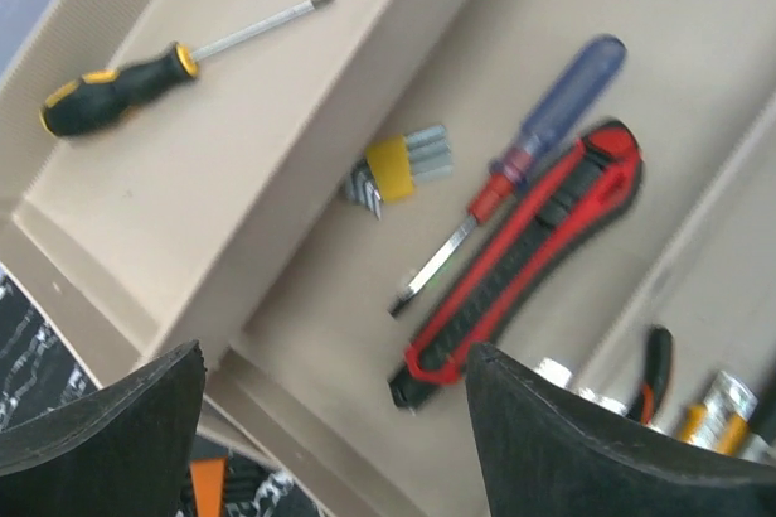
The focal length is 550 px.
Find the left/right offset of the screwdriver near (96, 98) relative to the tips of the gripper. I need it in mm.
left 115 mm
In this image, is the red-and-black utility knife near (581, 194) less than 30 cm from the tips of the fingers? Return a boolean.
true
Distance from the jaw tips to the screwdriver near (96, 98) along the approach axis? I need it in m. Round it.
0.16 m
